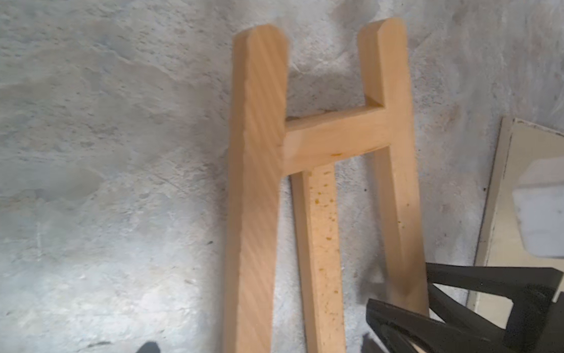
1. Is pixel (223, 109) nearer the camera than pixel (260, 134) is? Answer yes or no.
no
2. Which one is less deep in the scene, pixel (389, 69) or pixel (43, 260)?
pixel (43, 260)
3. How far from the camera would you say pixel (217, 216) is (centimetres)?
16.0cm
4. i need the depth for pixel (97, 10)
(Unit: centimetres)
12.2cm
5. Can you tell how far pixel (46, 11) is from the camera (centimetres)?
11.4cm
